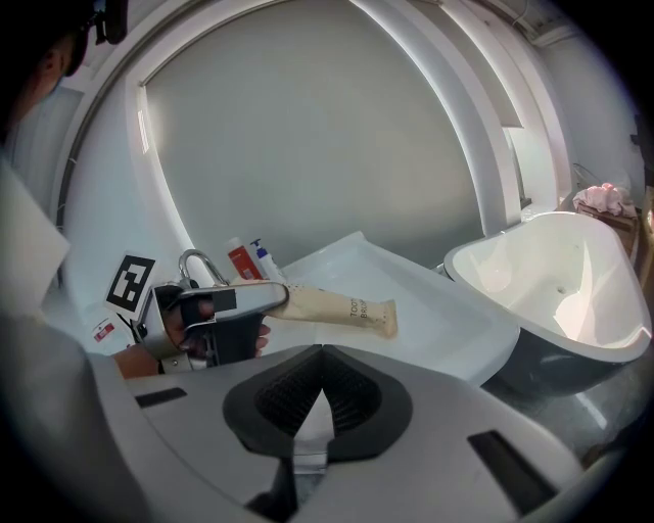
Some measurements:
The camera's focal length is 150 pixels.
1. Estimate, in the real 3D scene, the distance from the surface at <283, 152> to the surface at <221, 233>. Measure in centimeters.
45.9
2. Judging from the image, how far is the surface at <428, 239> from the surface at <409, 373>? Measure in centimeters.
80.6
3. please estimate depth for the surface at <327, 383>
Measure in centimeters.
9.4
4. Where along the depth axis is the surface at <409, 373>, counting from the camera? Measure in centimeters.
6.5
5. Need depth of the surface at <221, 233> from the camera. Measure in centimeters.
63.6
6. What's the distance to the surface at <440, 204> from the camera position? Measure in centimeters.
64.8
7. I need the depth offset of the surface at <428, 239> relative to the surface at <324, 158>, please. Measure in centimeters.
12.0
